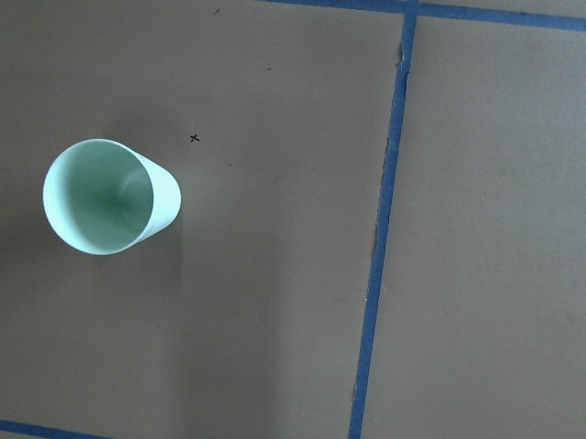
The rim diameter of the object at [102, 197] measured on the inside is 6.9 centimetres.
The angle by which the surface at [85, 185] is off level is 87°.
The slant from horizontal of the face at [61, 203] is 79°.
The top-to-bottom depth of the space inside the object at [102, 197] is 8.0 centimetres.
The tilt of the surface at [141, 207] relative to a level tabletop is 3°.
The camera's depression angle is 86°.
